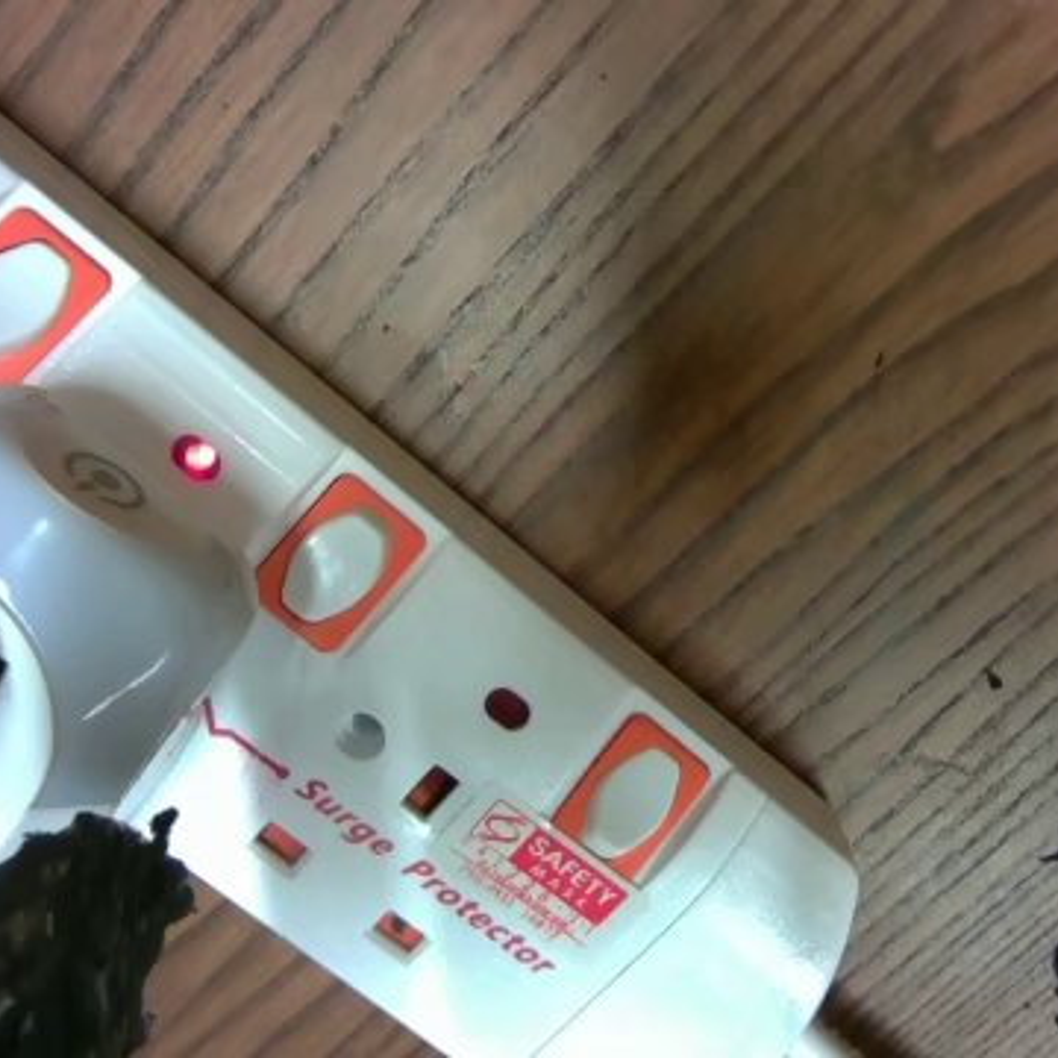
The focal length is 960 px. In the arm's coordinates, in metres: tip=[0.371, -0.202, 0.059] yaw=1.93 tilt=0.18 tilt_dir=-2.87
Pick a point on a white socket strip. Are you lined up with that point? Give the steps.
White socket strip: pixel (480, 809)
Going straight down, the gripper lands at: (622, 682)
Gap right in the image ~ -0.021 m
Gap up in the image ~ -0.018 m
Image right, in the arm's axes = (cos(yaw), sin(yaw)) = (cos(1.93), sin(1.93)) = (-0.352, 0.936)
Image up, in the arm's axes = (-sin(yaw), cos(yaw)) = (-0.936, -0.352)
Move = gap right * image right + gap up * image up = -0.021 * (-0.352, 0.936) + (-0.018) * (-0.936, -0.352) = (0.024, -0.013) m
New position = tip + move = (0.371, -0.202) + (0.024, -0.013) = (0.395, -0.215) m
Length of the move = sqrt(0.024**2 + (-0.013)**2) = 0.027 m
Lined up (within 0.02 m)? 0.027 >= 0.02, so no
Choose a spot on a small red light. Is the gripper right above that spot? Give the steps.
Small red light: pixel (195, 454)
Going straight down, the gripper lands at: (622, 682)
Gap right in the image ~ -0.059 m
Gap up in the image ~ 0.035 m
Image right, in the arm's axes = (cos(yaw), sin(yaw)) = (cos(1.93), sin(1.93)) = (-0.352, 0.936)
Image up, in the arm's axes = (-sin(yaw), cos(yaw)) = (-0.936, -0.352)
Move = gap right * image right + gap up * image up = -0.059 * (-0.352, 0.936) + 0.035 * (-0.936, -0.352) = (-0.012, -0.068) m
New position = tip + move = (0.371, -0.202) + (-0.012, -0.068) = (0.359, -0.270) m
Length of the move = sqrt((-0.012)**2 + (-0.068)**2) = 0.069 m
Lined up (within 0.02 m)? 0.069 >= 0.02, so no
